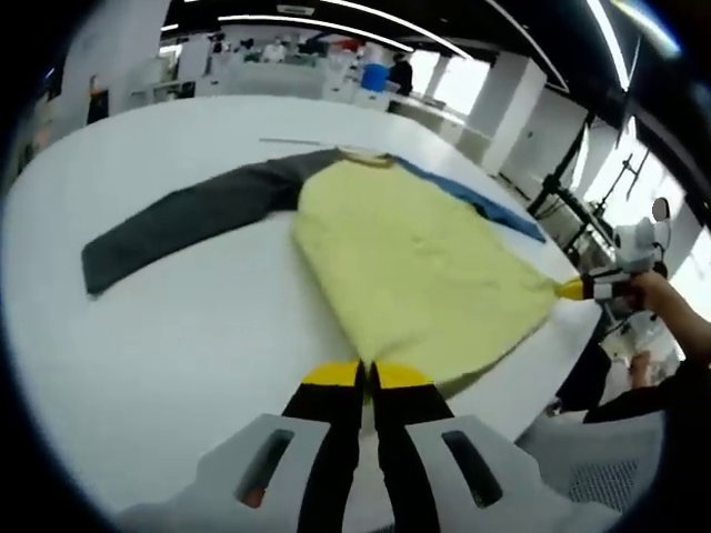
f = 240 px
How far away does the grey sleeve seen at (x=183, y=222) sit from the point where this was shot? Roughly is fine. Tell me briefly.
Depth: 21 cm.
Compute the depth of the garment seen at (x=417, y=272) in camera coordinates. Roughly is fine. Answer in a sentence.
It's roughly 24 cm from the lens.
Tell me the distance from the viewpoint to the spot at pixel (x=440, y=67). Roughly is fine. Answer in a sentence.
It's roughly 389 cm from the lens.
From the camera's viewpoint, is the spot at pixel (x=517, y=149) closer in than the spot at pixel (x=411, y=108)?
No.
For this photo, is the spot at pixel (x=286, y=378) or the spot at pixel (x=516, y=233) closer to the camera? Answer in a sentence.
It looks like the spot at pixel (x=286, y=378) is nearer.
